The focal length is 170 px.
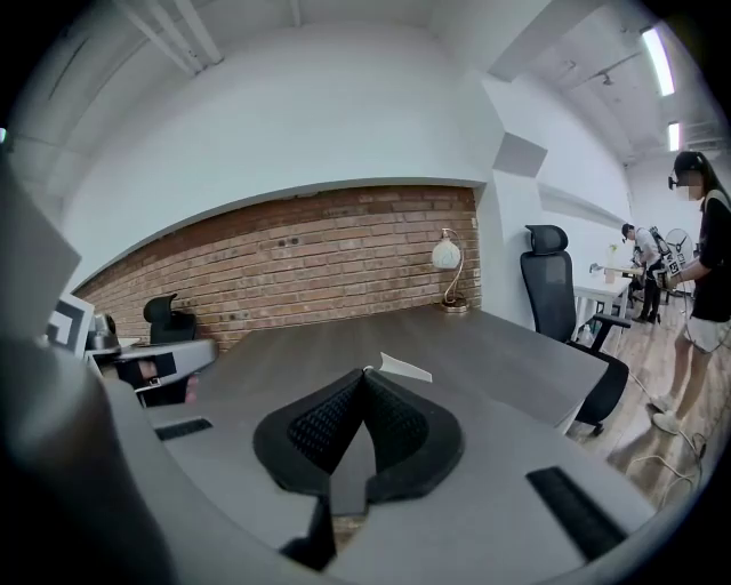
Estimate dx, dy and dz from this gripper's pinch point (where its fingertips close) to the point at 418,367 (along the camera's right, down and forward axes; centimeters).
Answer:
(14.6, 15.2, 32.4)

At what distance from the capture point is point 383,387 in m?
0.086

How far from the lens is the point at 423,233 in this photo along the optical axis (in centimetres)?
87.0

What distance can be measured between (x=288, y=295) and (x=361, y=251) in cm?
44.1

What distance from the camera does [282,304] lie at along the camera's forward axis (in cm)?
85.7

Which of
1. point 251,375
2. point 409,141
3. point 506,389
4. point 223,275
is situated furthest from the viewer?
point 223,275

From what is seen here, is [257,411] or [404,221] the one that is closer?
[257,411]

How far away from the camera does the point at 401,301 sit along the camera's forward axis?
0.916 meters

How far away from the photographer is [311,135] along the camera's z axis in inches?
24.15

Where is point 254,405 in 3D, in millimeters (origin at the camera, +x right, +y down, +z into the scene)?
(-269, 273, 325)

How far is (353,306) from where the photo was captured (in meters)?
0.897

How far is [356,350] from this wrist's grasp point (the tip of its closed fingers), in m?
0.481

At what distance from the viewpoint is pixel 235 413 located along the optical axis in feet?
0.959

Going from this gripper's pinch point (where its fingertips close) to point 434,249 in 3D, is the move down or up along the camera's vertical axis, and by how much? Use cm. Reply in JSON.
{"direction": "up", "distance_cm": 24.2}

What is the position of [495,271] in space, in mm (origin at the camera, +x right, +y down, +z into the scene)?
(707, -108, 820)

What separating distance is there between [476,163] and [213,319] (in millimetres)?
1733

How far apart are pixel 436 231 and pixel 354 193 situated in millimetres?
479

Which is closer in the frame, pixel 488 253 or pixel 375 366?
pixel 375 366

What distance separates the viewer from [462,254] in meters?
0.909

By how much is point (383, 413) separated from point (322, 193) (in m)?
0.928

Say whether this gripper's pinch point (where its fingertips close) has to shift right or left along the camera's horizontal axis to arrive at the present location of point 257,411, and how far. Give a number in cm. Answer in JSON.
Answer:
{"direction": "left", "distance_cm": 24.0}

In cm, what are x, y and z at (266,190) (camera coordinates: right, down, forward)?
(-44.4, -44.7, 63.8)

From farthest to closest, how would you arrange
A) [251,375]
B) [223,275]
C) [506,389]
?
[223,275]
[251,375]
[506,389]

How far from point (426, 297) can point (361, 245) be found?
455 mm

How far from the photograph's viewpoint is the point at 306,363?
1.653 ft

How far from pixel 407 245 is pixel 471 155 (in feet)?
2.012

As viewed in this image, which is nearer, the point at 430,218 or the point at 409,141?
the point at 409,141
